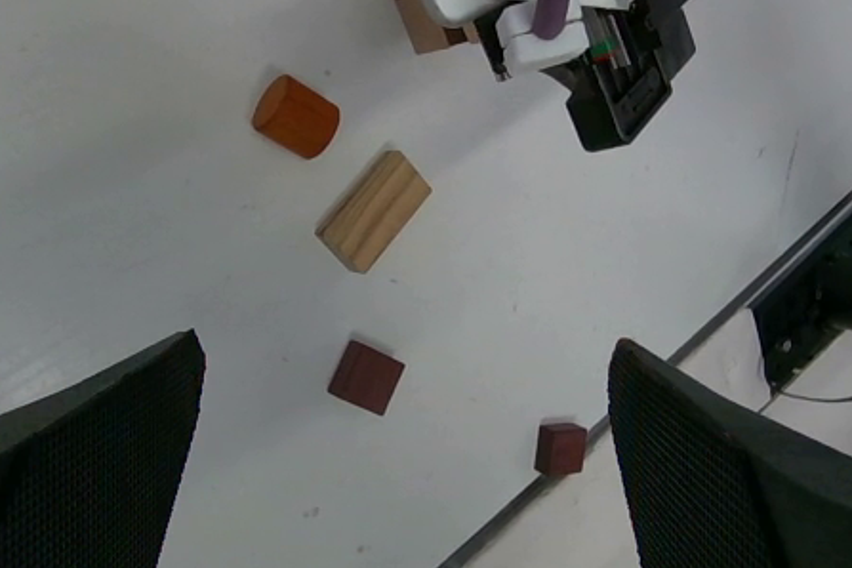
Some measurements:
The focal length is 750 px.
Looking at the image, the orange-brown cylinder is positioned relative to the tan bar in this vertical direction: up.
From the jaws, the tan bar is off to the left as seen in the photo.
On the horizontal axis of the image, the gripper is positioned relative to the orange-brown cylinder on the right.
